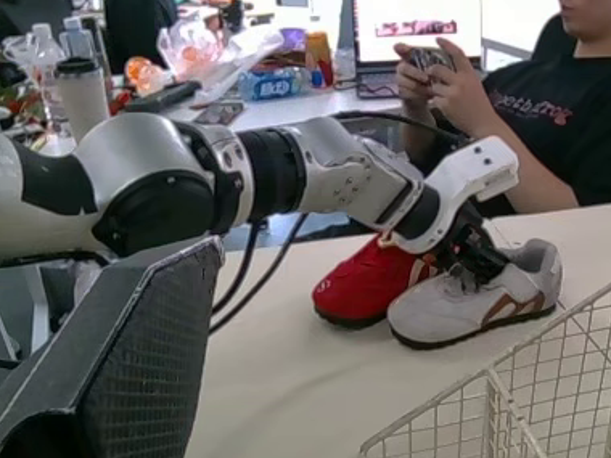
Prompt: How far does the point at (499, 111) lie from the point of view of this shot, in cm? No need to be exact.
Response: 108 centimetres

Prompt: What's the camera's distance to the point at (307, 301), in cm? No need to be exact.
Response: 62 centimetres

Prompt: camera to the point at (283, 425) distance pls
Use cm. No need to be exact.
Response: 46 centimetres

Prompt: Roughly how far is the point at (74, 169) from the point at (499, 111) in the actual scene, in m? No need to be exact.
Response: 0.88 metres

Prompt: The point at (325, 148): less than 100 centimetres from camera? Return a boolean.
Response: true

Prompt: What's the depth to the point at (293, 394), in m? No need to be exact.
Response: 0.49 metres

